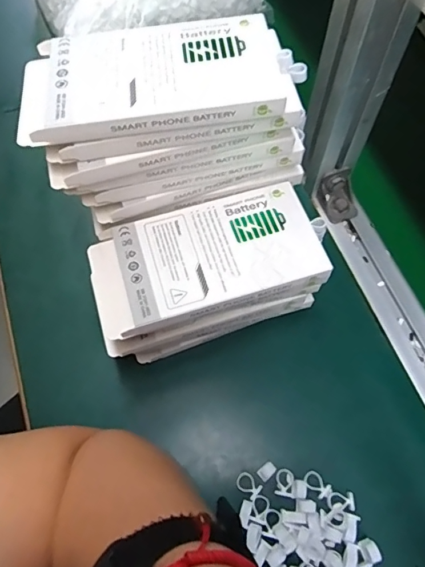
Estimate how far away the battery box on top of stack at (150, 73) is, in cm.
26.2
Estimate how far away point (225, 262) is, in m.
0.294
